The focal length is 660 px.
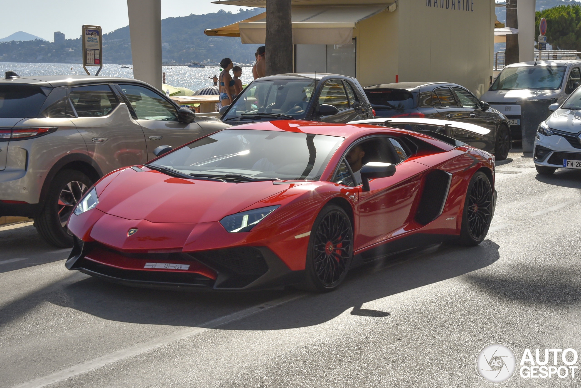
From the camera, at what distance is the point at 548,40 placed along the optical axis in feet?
235

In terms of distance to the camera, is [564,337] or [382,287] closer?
[564,337]

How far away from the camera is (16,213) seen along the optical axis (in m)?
6.22

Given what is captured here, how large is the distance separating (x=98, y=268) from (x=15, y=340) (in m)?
0.80

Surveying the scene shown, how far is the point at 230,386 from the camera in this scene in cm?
330

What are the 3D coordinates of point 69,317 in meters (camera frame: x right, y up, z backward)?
(-1.45, -0.81, -4.32)

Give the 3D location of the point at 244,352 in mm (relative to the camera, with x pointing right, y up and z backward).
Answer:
(-260, -904, -3740)

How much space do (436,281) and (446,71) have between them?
17745 millimetres

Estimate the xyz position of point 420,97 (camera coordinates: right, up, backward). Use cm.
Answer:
(245, 181, -1234)

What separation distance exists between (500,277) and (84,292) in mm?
3316

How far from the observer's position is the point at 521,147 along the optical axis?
16.7m

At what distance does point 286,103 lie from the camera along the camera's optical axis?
988cm

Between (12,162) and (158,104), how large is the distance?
247 cm

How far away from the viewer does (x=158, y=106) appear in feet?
27.2

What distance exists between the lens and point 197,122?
880 centimetres

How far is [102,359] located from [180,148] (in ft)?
8.47

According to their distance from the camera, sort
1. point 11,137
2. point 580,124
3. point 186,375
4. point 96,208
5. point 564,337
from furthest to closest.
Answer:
point 580,124 → point 11,137 → point 96,208 → point 564,337 → point 186,375

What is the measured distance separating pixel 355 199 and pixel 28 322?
2.47 metres

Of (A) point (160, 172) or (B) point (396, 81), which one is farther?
(B) point (396, 81)

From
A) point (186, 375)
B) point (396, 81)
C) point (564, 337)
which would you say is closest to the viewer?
point (186, 375)

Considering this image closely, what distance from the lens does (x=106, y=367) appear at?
3.52 metres

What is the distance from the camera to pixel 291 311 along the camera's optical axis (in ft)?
14.7

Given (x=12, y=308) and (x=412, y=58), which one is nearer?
(x=12, y=308)
